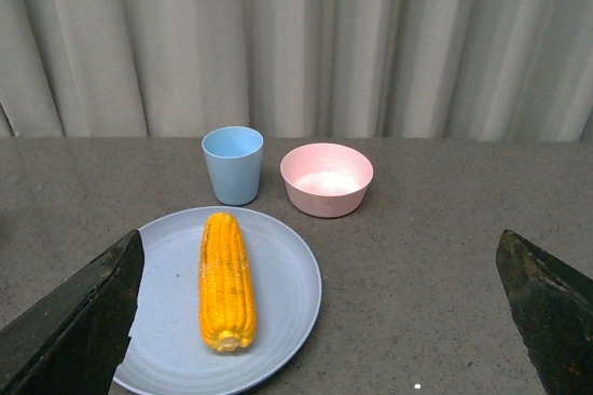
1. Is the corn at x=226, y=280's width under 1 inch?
no
